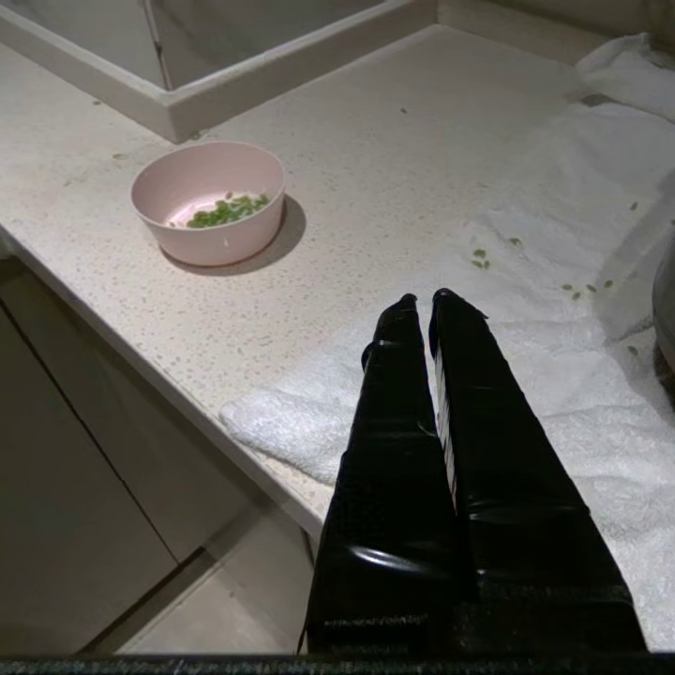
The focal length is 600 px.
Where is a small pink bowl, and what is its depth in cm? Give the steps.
Pixel: (219, 167)
Opposite edges: (133, 203), (283, 203)
Apparent span = 283 - 133 = 150 px
Physical span ≈ 12.0 cm
Depth = focal length × physical span / apparent span = 600 × 12.0 / 150 = 48.0 cm
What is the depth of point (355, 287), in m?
0.453
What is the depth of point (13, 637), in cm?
83.8
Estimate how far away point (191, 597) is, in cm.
112.2
